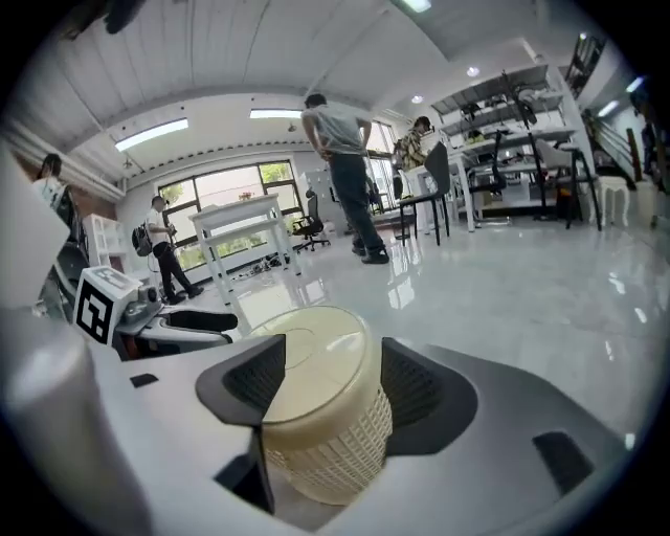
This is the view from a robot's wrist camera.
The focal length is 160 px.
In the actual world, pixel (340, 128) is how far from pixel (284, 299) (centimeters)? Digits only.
129.6

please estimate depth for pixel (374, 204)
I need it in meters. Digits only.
5.365

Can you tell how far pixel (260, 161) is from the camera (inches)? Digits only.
145.2

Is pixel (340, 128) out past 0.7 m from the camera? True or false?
true

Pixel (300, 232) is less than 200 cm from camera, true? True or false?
false

